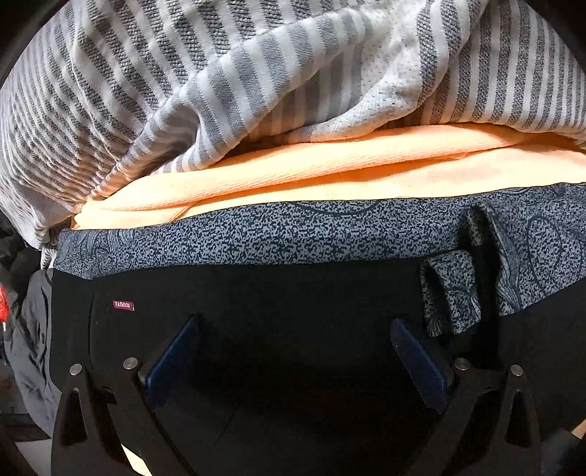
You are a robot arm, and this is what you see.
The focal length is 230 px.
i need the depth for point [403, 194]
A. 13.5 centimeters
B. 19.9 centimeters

A. 13.5 centimeters

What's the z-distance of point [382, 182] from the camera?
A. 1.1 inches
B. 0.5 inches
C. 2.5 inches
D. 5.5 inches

D. 5.5 inches

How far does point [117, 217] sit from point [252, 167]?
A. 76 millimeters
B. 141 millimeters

B. 141 millimeters

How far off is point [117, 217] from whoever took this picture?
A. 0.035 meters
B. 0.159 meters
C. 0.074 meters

B. 0.159 meters

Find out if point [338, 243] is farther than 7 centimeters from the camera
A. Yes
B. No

A. Yes

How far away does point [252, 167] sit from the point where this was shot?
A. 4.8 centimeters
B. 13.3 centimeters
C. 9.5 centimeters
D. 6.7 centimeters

B. 13.3 centimeters

